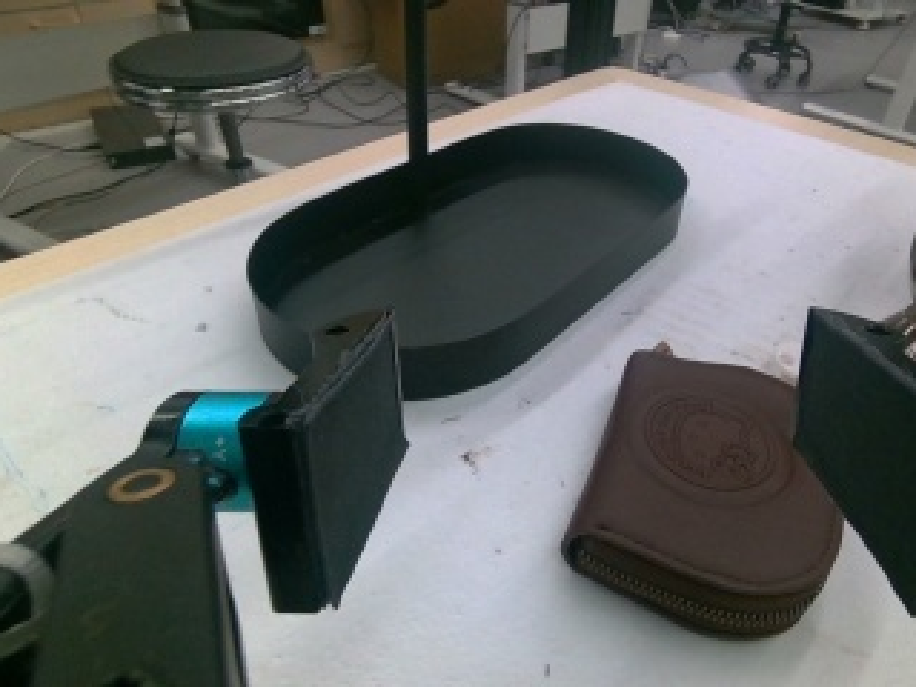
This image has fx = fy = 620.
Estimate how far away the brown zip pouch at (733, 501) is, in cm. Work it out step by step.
Physical span ≈ 8.3 cm
Endpoints: (600, 454), (839, 540)
Span in the image = √((839 − 600)² + (540 − 454)²) = 254 px
Distance from the camera = focal length × physical span ÷ span in the image = 620 × 8.3 ÷ 254 = 20.3 cm
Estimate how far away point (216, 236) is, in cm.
36.9
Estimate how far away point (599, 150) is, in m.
0.46
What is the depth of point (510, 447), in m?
0.26
